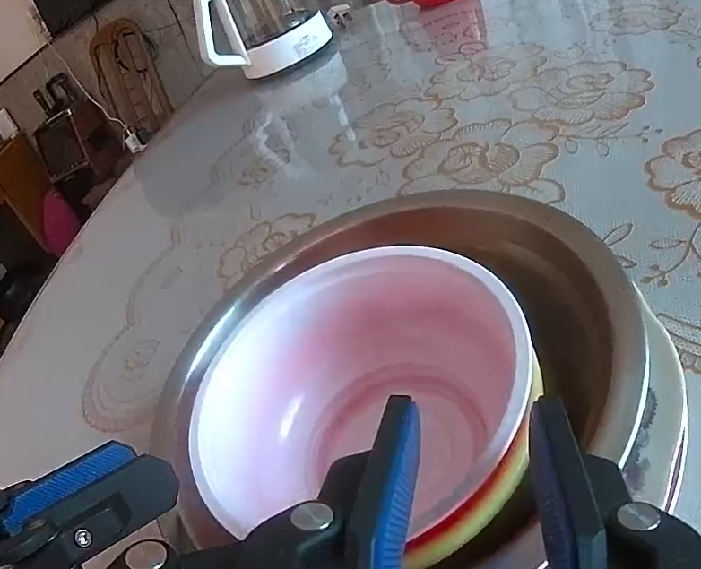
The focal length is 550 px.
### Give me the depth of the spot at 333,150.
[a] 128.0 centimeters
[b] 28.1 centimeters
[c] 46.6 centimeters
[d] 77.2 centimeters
[c] 46.6 centimeters

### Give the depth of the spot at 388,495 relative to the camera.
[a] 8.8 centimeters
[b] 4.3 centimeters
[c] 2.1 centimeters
[a] 8.8 centimeters

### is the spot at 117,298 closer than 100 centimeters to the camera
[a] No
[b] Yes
[b] Yes

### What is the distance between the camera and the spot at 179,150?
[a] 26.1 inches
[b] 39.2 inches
[a] 26.1 inches

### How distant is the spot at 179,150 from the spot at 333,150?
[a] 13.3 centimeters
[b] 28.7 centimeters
[b] 28.7 centimeters

